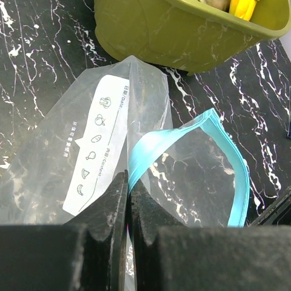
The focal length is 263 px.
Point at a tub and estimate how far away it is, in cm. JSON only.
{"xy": [171, 30], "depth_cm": 33.6}
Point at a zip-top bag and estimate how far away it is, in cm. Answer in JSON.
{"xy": [62, 163], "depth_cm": 39.1}
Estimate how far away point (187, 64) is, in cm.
43.2
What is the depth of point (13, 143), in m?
0.326
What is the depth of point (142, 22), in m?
0.330
